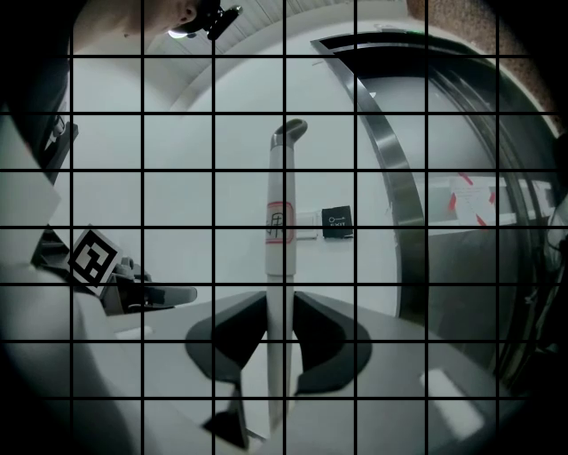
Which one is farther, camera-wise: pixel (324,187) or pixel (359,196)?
Probably pixel (324,187).
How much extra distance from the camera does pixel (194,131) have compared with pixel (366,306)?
Around 0.801 m, I think.
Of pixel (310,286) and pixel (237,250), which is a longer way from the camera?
Pixel (237,250), by depth.
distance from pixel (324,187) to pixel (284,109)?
Close to 0.522 m.
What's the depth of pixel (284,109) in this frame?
I'd estimate 0.565 m.
